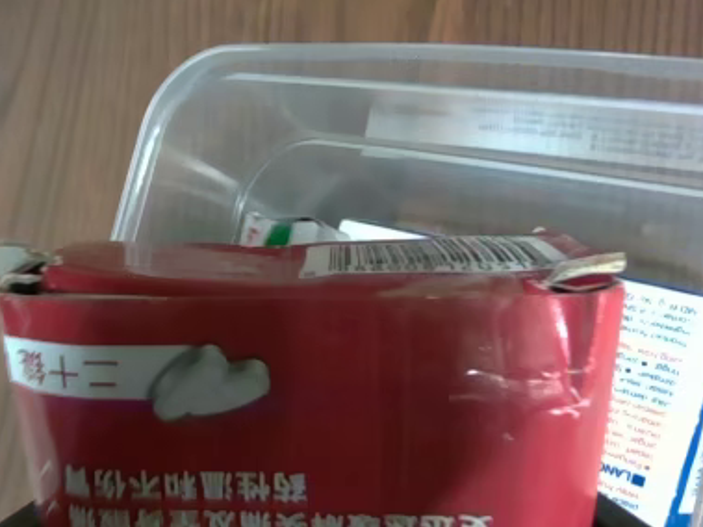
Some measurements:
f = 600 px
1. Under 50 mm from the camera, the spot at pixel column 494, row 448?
no
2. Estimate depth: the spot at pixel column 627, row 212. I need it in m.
0.179 m
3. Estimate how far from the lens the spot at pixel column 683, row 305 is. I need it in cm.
15.5 cm
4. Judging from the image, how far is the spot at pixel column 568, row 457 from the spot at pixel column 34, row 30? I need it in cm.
35.8 cm
